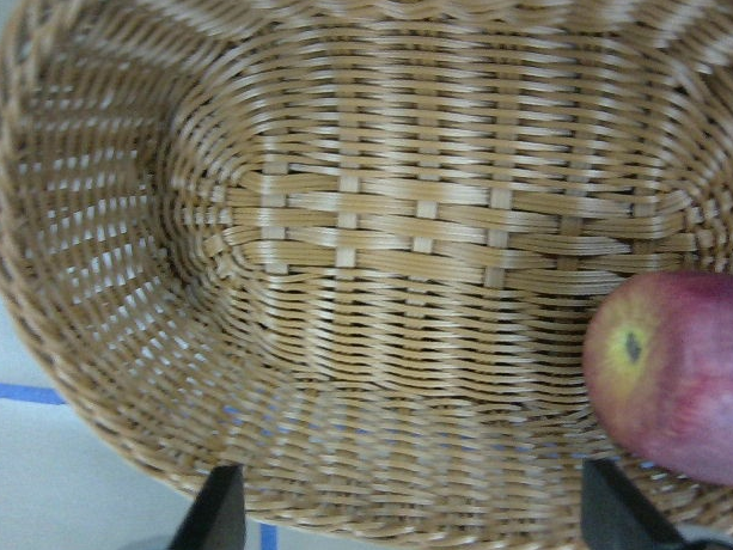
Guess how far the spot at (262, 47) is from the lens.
23.5 cm
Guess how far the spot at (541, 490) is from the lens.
24.8 cm
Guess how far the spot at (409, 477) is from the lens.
25.2 cm
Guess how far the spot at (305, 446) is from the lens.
25.9 cm
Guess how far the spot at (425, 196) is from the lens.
24.2 cm
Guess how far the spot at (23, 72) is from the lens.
18.3 cm
